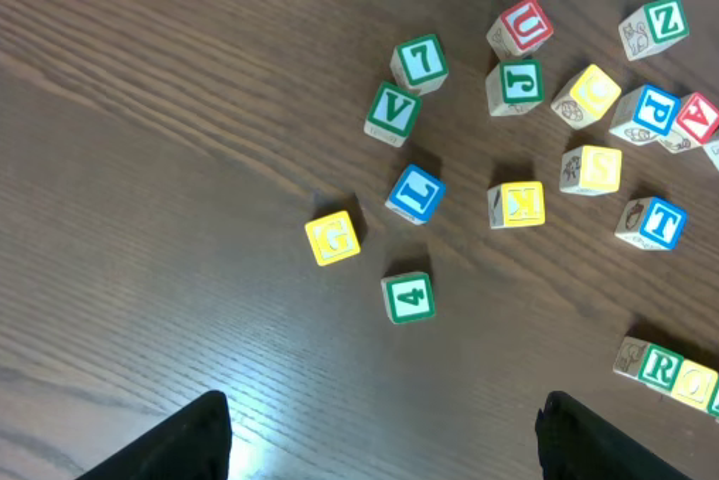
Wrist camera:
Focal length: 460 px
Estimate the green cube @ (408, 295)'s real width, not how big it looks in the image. Maybe 3.2 cm.
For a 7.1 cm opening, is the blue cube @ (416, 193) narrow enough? Yes.
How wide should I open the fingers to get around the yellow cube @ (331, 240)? 3.0 cm or so.
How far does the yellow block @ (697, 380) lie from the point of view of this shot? Depth: 33.6 cm.
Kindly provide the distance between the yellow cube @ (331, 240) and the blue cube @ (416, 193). Somewhere around 6.6 cm.
